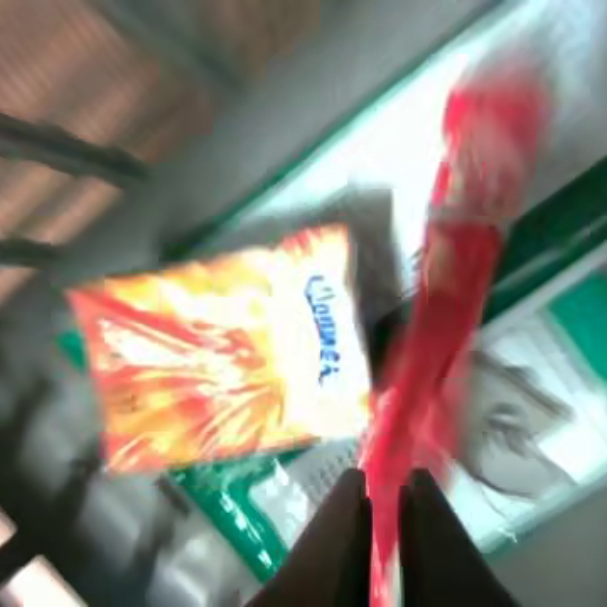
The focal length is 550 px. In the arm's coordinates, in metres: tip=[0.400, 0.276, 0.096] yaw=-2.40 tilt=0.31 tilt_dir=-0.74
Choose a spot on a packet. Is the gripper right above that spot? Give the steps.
Packet: at (226, 356)
Where the gripper would land: (379, 410)
Gap right in the image ≈ -0.038 m
Gap up in the image ≈ 0.013 m
Image right, in the arm's axes = (cos(yaw), sin(yaw)) = (cos(-2.40), sin(-2.40)) = (-0.737, -0.675)
Image up, in the arm's axes = (-sin(yaw), cos(yaw)) = (0.675, -0.737)
Move = gap right × image right + gap up × image up = -0.038 × (-0.737, -0.675) + 0.013 × (0.675, -0.737) = (0.037, 0.016) m
Goal = tip + move = (0.400, 0.276) + (0.037, 0.016) = (0.437, 0.292) m
Length of the move = √(0.037² + 0.016²) = 0.040 m
Lined up (within 0.02 m)? 0.040 ≥ 0.02, so no
